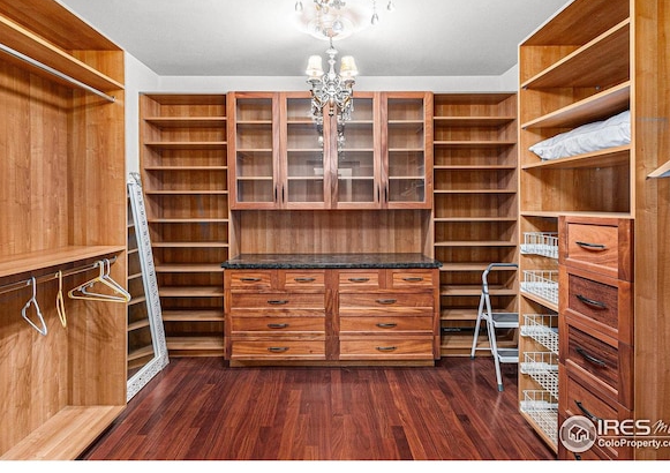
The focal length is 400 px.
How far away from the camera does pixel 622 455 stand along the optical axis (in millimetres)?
1500

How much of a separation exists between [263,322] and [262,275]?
38cm

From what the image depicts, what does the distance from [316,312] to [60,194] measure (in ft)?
6.18

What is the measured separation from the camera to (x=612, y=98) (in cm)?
166

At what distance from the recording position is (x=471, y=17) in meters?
2.63

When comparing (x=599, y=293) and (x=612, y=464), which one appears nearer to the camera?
(x=612, y=464)

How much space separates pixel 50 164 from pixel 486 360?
3.40m

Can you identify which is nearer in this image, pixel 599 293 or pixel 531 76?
pixel 599 293

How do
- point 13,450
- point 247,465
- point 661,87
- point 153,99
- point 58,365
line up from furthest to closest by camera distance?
point 153,99 → point 58,365 → point 13,450 → point 661,87 → point 247,465

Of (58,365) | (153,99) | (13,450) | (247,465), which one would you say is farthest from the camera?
(153,99)

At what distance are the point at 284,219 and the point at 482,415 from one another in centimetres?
227

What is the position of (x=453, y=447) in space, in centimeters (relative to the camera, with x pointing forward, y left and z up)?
(216, -63, -111)

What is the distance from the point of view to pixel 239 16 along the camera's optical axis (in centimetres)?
257

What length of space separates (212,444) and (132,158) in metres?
2.32

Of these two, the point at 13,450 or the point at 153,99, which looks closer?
the point at 13,450

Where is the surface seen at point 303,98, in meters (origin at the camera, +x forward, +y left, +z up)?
(3.46, 0.27, 1.20)

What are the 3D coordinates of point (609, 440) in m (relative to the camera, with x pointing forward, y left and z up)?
(1.58, -1.06, -0.79)

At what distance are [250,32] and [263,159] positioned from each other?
1.03 metres

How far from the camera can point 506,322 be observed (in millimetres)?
2938

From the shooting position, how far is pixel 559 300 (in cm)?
194

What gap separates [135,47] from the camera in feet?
10.1

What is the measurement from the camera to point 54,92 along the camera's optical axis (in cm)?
218

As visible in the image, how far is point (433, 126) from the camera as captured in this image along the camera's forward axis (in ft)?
11.2
